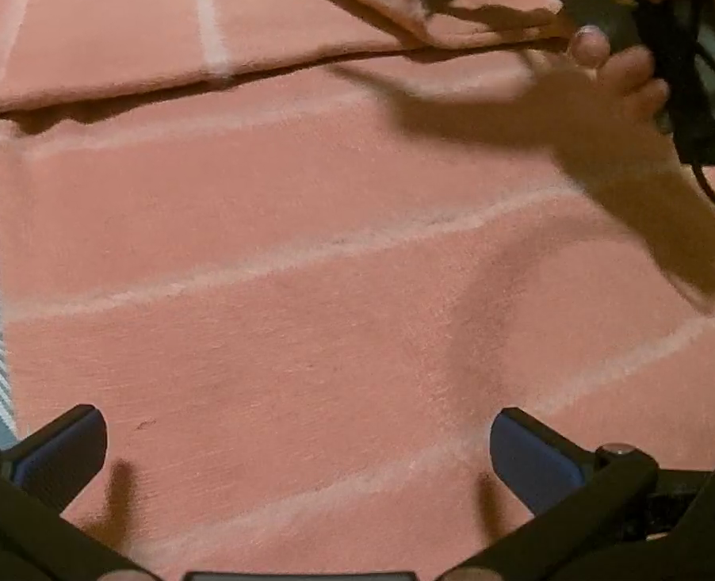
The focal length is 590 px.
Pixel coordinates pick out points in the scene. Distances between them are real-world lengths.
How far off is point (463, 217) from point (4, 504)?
0.668 ft

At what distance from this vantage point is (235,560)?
0.488 feet

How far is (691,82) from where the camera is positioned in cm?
20.1

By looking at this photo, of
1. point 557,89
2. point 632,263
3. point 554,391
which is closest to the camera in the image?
point 554,391

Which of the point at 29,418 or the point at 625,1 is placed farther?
the point at 625,1

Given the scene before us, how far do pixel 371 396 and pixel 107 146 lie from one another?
0.153 meters

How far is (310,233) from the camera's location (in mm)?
221

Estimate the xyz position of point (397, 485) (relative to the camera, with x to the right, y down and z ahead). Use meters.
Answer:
(0.013, 0.059, 0.171)

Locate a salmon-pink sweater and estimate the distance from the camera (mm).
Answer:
(307,254), 215 mm

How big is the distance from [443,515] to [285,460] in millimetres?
51

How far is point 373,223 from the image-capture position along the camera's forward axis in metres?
0.230

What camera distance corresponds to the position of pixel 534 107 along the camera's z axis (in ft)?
0.987

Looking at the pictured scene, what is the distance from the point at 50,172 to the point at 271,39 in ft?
0.455

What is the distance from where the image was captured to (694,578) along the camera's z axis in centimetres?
5.7

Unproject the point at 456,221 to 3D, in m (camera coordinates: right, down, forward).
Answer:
(0.041, -0.028, 0.238)

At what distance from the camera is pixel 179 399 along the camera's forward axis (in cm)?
17.3

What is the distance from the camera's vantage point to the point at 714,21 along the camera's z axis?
0.185 meters

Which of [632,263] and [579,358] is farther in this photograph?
[632,263]
